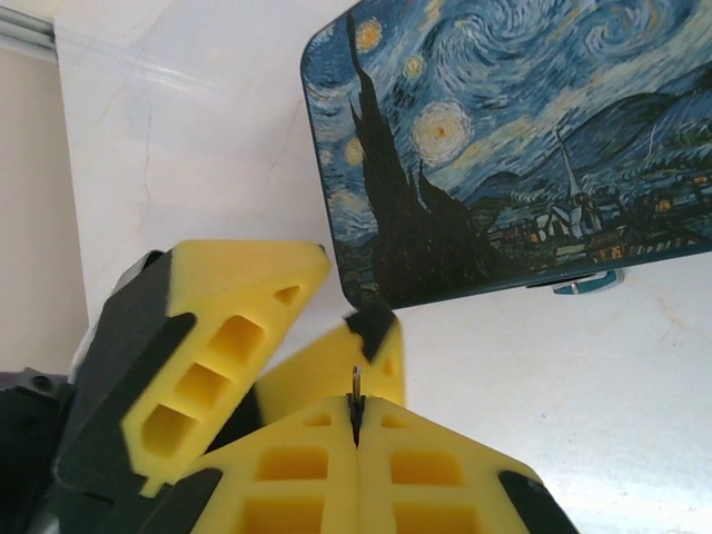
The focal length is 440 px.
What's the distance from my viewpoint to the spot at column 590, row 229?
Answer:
132 mm
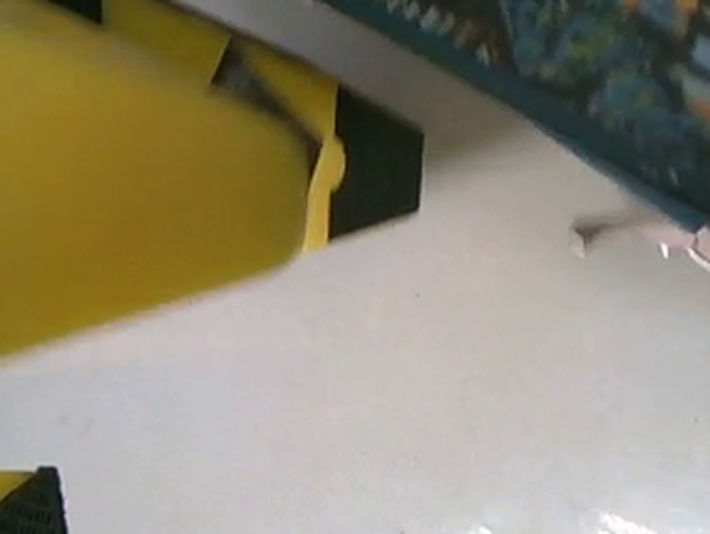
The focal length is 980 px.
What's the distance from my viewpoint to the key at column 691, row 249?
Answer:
136 mm
